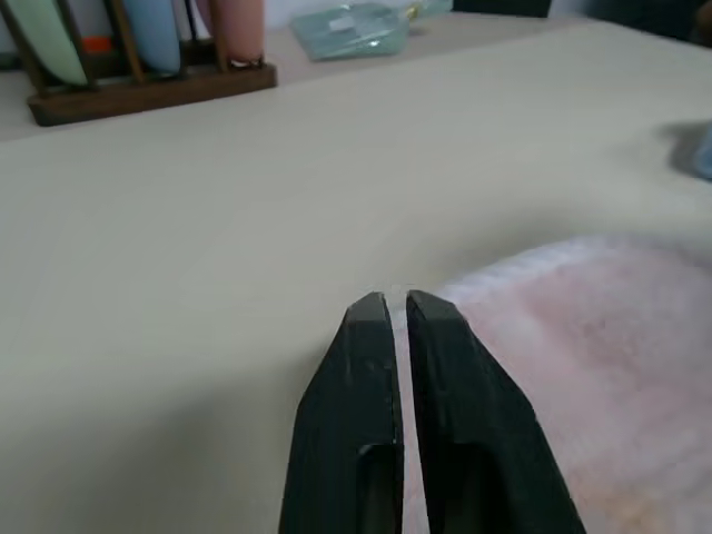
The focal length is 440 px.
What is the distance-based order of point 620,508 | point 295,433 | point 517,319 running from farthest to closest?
1. point 517,319
2. point 620,508
3. point 295,433

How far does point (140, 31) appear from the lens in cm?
35.5

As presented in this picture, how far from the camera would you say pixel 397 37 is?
527mm

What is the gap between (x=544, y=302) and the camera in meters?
0.220

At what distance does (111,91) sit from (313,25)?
286 millimetres

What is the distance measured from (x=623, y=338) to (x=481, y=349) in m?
0.173

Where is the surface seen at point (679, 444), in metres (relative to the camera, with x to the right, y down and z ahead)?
(0.126, 0.069, 0.169)

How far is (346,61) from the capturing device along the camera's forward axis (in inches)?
19.81

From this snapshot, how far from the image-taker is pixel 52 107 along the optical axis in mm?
357

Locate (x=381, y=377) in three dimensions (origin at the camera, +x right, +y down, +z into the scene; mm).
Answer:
(4, 17, 67)

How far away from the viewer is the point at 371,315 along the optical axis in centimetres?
8.4

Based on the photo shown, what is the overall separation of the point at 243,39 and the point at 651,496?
1.421ft

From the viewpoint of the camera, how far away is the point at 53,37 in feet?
1.088

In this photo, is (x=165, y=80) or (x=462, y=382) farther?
(x=165, y=80)

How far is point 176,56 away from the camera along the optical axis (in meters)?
0.377

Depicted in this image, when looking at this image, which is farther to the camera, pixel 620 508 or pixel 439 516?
pixel 620 508

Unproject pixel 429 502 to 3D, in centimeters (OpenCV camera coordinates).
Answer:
(1.1, 3.6, 6.7)

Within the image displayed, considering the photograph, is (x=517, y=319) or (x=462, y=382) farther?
(x=517, y=319)

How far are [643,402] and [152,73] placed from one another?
0.429 m

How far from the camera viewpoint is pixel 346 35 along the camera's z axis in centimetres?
52.2

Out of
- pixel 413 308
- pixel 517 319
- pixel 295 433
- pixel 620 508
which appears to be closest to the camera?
pixel 295 433

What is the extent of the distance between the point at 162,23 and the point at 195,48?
79 mm
